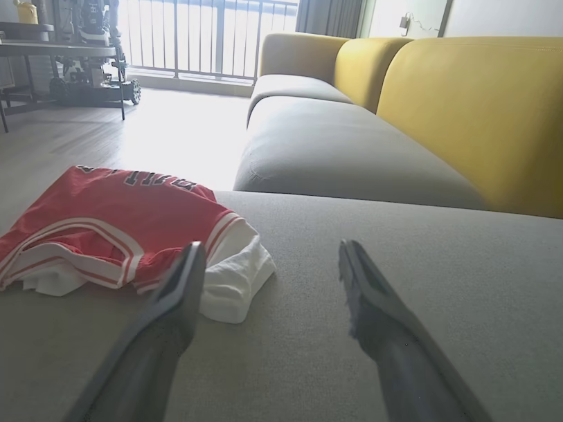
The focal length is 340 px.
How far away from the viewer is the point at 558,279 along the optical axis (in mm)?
382

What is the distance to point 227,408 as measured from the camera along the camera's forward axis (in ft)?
0.726

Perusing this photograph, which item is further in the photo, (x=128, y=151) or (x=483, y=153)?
(x=128, y=151)

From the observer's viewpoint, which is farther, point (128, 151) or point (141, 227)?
point (128, 151)

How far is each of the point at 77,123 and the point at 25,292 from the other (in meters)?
2.301

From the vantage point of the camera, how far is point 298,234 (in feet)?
1.373

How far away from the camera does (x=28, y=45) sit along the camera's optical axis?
1.844m

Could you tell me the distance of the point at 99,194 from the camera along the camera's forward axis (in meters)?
0.370

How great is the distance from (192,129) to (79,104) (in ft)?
3.499

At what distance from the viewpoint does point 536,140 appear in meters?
0.705

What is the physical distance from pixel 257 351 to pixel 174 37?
4250 millimetres

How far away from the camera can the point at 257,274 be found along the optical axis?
321 millimetres

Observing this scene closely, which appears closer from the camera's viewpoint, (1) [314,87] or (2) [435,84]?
(2) [435,84]

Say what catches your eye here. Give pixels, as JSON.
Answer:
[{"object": "window", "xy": [215, 13]}]

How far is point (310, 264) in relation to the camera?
0.362 meters

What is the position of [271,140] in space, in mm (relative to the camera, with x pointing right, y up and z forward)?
(-28, 188, 902)

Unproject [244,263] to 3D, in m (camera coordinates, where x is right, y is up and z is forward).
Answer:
(-0.034, -0.048, 0.308)

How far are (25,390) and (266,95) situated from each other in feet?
5.955
